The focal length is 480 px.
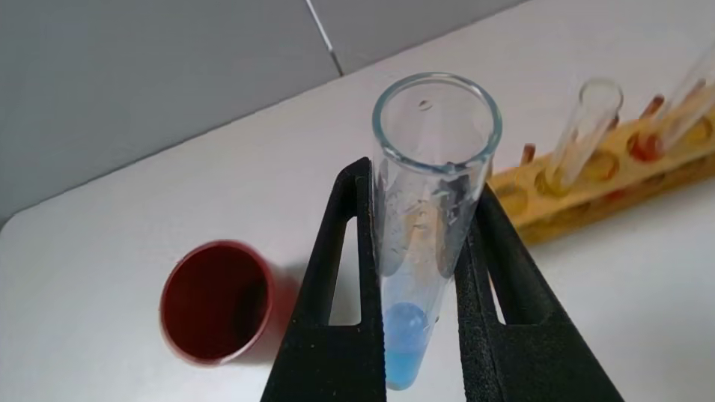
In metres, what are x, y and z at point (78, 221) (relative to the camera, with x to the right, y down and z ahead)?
(-0.278, 0.021, 0.487)

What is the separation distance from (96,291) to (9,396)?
0.114 meters

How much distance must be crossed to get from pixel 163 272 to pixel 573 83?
1.316 feet

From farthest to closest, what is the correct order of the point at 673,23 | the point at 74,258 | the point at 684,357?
1. the point at 74,258
2. the point at 673,23
3. the point at 684,357

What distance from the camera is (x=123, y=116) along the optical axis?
428 millimetres

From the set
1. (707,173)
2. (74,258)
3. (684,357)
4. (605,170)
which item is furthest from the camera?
(74,258)

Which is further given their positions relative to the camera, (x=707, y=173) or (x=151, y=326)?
(x=151, y=326)

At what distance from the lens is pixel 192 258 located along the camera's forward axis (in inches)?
13.19

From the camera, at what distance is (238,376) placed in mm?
394

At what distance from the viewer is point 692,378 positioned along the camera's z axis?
317 mm

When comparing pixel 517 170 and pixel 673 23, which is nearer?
pixel 517 170

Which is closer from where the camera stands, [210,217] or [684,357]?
[684,357]

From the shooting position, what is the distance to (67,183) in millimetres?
493

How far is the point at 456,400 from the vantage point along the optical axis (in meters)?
0.348

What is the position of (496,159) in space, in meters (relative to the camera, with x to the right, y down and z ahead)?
(0.117, -0.035, 0.402)

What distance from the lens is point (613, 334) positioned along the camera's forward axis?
33.8cm

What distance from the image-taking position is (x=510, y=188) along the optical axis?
0.304 meters

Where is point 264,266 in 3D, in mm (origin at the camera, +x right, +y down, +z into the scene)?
(-62, 44, 328)

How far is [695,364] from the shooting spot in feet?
1.048

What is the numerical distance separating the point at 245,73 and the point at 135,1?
11.3cm

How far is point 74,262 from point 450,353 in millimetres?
364

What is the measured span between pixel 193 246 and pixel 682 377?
1.303 ft

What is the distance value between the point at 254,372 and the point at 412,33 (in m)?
0.326
